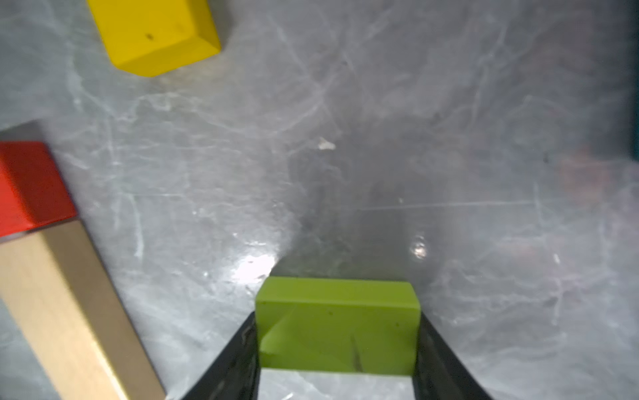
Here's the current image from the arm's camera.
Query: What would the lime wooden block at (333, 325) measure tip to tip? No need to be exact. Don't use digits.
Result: six centimetres
